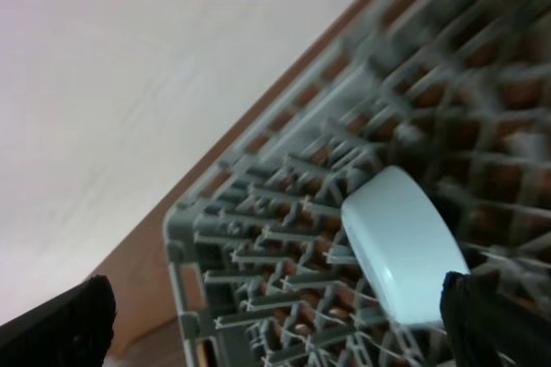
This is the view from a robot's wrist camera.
Relative to my fingers, the grey rack located at (x=449, y=91) is on my right.
Along the tool axis, the grey rack located at (x=449, y=91) sits beyond the tool tip by 234 mm.
In the end effector frame, the vertical misalignment between the approach axis and the grey rack located at (x=449, y=91) is 23 mm up.
